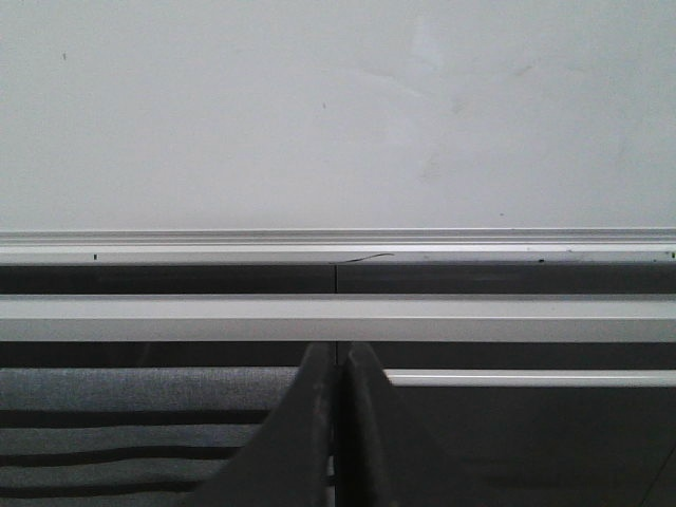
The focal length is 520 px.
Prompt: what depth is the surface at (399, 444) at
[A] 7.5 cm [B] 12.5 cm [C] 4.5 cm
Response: A

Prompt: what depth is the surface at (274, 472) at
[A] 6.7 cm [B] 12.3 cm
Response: A

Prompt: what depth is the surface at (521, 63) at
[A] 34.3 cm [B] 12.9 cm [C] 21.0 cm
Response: C

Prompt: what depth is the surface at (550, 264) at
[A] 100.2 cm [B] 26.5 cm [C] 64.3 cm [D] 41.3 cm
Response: B

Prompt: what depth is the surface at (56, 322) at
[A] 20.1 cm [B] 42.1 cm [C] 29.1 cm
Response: C

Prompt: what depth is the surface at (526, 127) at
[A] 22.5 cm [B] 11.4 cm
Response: A

